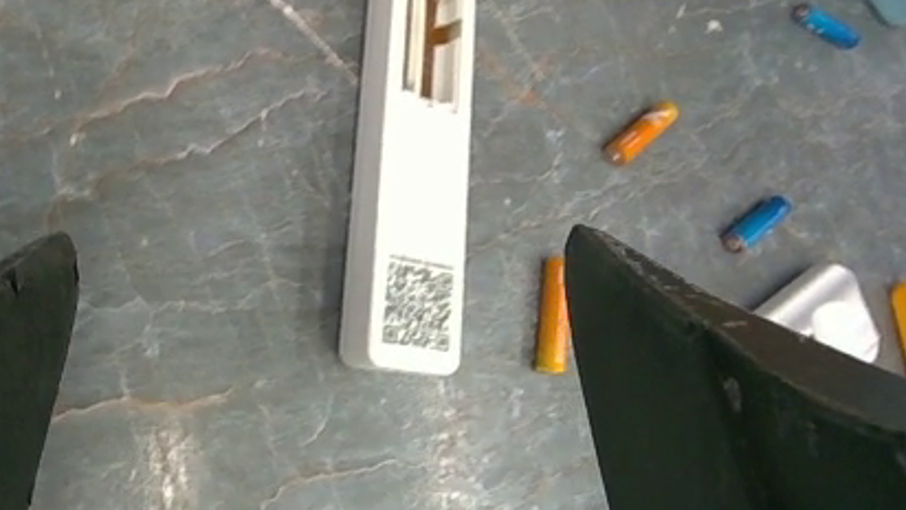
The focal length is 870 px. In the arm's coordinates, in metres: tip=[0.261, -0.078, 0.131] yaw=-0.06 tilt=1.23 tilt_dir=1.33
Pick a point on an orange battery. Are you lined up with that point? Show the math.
Orange battery: at (652, 122)
Going straight down, the gripper lands at: (130, 325)
Offset right in the image ≈ 0.214 m
Offset up in the image ≈ 0.095 m
Image right, in the arm's axes = (cos(yaw), sin(yaw)) = (cos(-0.06), sin(-0.06)) = (0.998, -0.060)
Image up, in the arm's axes = (-sin(yaw), cos(yaw)) = (0.060, 0.998)
Move = offset right × image right + offset up × image up = 0.214 × (0.998, -0.060) + 0.095 × (0.060, 0.998) = (0.219, 0.082) m
New position = tip + move = (0.261, -0.078) + (0.219, 0.082) = (0.480, 0.004) m
Length of the move = √(0.219² + 0.082²) = 0.234 m
Lined up (within 0.02 m)? 0.234 ≥ 0.02, so no
